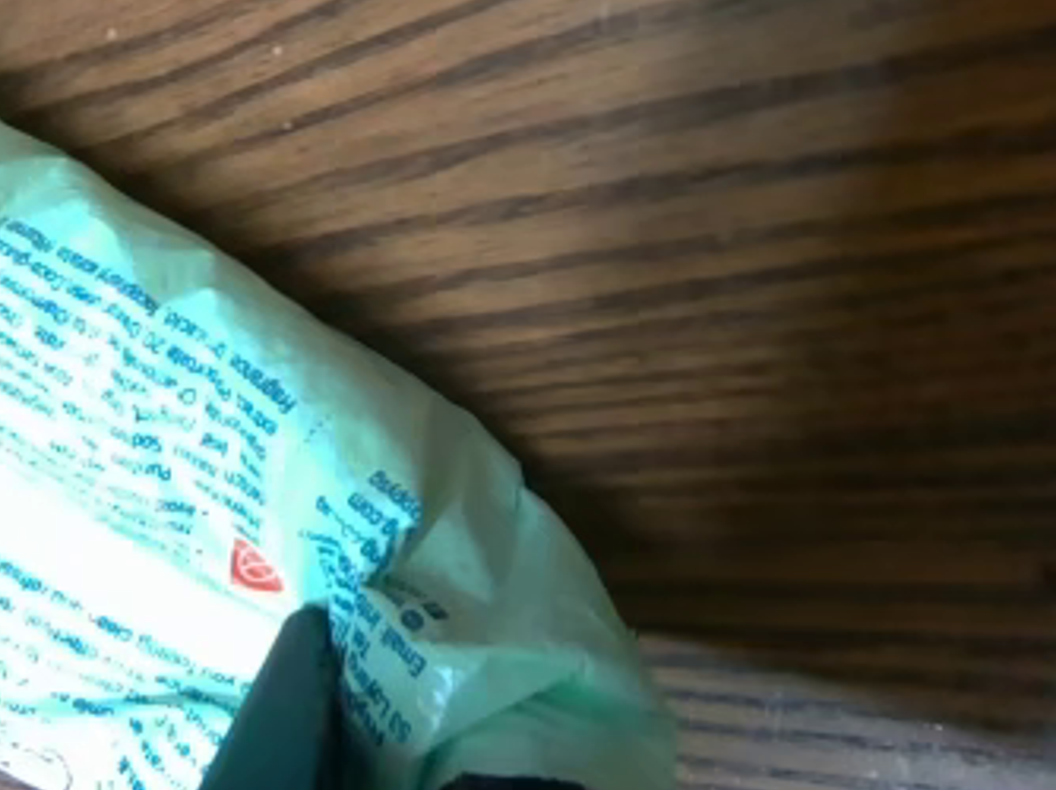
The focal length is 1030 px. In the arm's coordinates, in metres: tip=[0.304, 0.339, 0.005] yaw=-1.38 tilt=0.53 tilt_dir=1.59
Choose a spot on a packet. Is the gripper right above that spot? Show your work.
Packet: at (115, 462)
Spot straight below the gripper: (508, 576)
Error right in the image ≈ -0.041 m
Error up in the image ≈ 0.009 m
Image right, in the arm's axes = (cos(yaw), sin(yaw)) = (cos(-1.38), sin(-1.38)) = (0.190, -0.982)
Image up, in the arm's axes = (-sin(yaw), cos(yaw)) = (0.982, 0.190)
Move = error right * image right + error up * image up = -0.041 * (0.190, -0.982) + 0.009 * (0.982, 0.190) = (0.001, 0.042) m
Goal = tip + move = (0.304, 0.339) + (0.001, 0.042) = (0.305, 0.381) m
Length of the move = sqrt(0.001^2 + 0.042^2) = 0.042 m
Lined up (within 0.02 m)? 0.042 >= 0.02, so no
